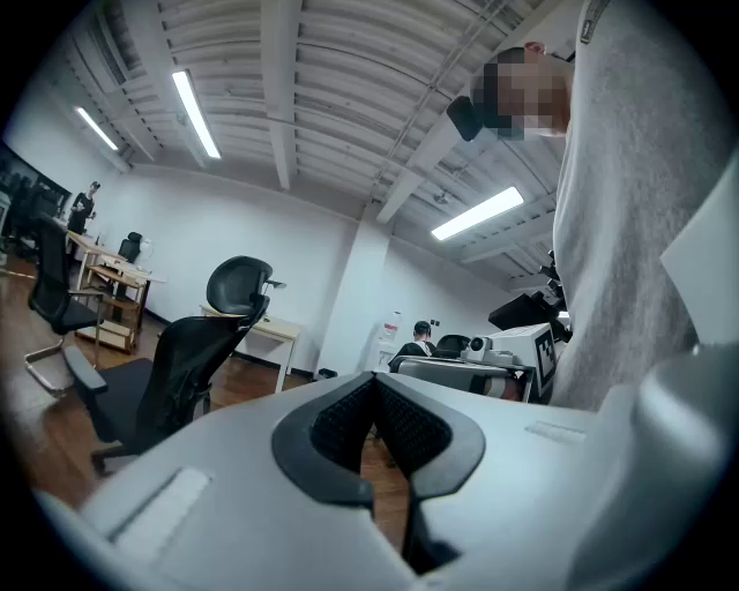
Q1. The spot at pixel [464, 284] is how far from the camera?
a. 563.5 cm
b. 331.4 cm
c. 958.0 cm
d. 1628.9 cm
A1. b.

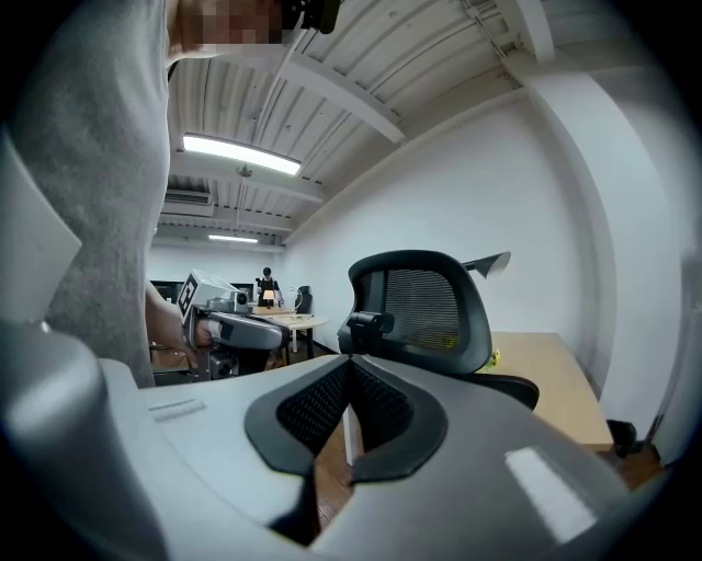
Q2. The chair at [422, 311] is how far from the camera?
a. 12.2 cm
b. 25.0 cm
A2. b.

